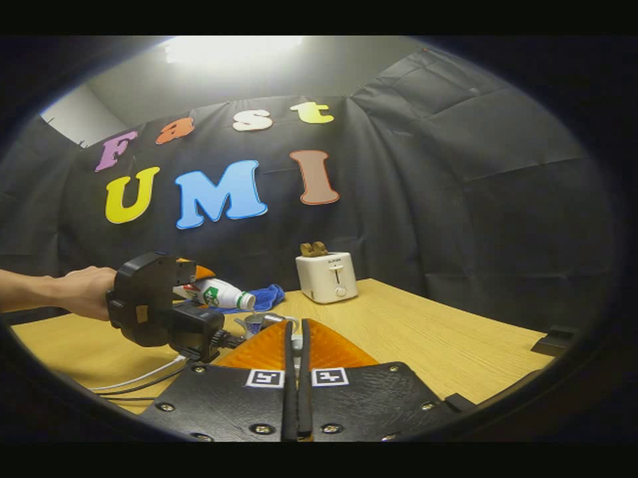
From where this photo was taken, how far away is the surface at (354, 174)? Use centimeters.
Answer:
I'd say 82.1 centimeters.
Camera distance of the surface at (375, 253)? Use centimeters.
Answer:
The camera is 78.9 centimeters from the surface at (375, 253).
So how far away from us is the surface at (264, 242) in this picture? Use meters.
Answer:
Estimated at 0.751 meters.
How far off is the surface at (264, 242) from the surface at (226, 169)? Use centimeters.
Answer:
About 37.7 centimeters, straight-line.
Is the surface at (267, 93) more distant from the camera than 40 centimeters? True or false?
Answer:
True.
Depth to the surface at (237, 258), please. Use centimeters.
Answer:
The camera is 73.2 centimeters from the surface at (237, 258).
